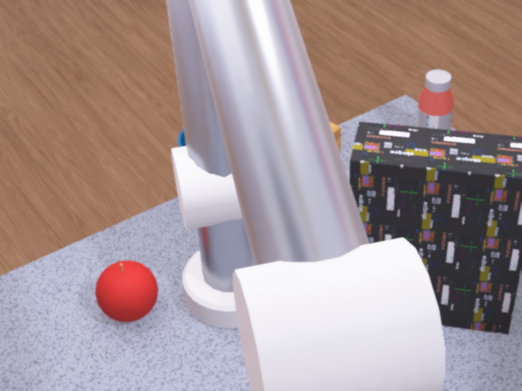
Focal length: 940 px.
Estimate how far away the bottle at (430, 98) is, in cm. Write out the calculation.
Physical size: about 4.2 cm
Opposite edges: (418, 97), (453, 100)
Size in the image = sqrt((453 - 418)^2 + (100 - 97)^2) = 35 px
Distance from the camera = focal length * physical size / size in the image = 940 * 4.2 / 35 = 112.8 cm
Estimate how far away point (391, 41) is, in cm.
308.6
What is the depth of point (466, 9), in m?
3.220
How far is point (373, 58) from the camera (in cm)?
301.8
